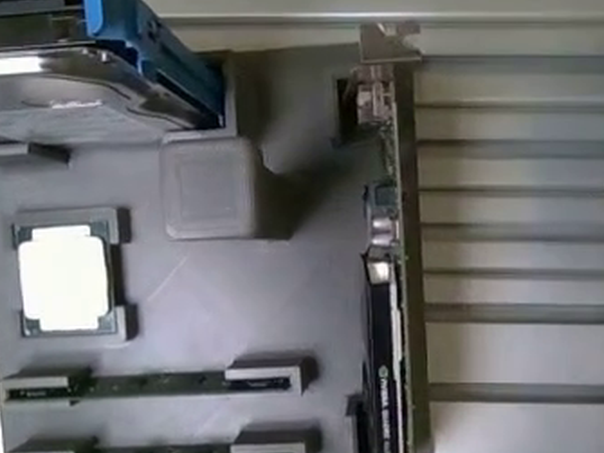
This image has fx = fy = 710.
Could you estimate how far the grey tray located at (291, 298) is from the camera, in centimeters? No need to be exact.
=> 34cm
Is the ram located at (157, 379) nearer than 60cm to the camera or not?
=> Yes
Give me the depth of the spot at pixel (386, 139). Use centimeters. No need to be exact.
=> 28cm
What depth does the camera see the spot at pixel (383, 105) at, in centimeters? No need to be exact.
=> 27cm
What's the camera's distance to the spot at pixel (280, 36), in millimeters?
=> 355mm
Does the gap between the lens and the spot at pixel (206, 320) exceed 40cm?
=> No
